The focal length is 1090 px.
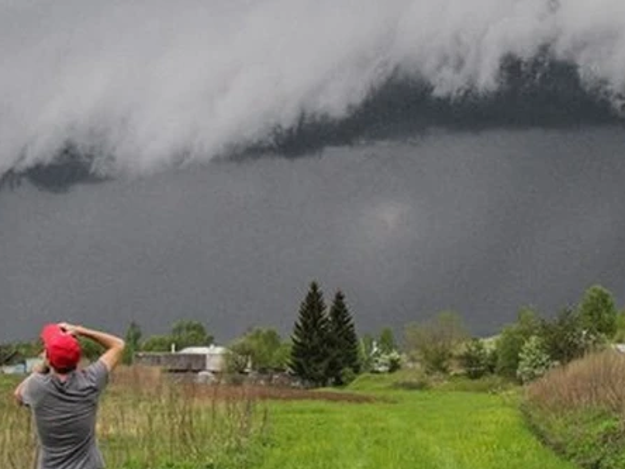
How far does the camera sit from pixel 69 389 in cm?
898

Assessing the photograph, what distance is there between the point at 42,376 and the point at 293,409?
4389cm

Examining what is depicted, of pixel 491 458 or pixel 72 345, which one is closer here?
pixel 72 345

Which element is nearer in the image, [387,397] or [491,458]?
[491,458]

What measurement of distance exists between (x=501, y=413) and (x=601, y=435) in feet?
73.8

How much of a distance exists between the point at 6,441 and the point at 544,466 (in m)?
10.8

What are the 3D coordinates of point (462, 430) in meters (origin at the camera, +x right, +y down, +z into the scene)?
(4.79, 6.26, 34.45)

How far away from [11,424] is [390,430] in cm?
2059

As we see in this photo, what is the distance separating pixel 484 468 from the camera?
21380mm

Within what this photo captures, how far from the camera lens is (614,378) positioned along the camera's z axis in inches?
1194

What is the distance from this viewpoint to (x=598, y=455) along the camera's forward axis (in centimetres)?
2193

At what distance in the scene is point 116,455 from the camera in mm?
22849

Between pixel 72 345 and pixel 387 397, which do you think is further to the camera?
pixel 387 397

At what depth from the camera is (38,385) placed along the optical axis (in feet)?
29.3

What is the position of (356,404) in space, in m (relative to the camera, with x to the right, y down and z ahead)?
(2.49, 9.47, 60.38)

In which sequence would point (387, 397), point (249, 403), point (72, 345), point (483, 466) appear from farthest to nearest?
point (387, 397) > point (249, 403) > point (483, 466) > point (72, 345)

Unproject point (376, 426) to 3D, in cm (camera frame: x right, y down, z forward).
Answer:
(226, 673, 3810)

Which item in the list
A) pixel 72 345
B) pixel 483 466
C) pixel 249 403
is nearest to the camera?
pixel 72 345

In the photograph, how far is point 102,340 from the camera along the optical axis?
9615 millimetres

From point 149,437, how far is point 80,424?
12.6 m

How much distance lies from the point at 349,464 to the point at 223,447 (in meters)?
3.14

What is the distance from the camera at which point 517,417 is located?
42.9m

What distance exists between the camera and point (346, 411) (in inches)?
1977
